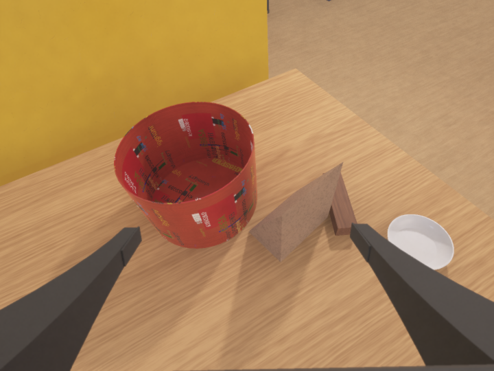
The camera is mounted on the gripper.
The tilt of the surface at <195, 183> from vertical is 90°.
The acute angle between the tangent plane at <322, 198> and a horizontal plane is 90°.
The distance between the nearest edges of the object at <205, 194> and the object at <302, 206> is 10 mm.
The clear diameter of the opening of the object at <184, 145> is 183 mm.
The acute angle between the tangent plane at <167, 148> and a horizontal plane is 89°.
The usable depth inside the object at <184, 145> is 123 mm.
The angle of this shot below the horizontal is 53°.
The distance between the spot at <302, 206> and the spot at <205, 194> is 204 mm.
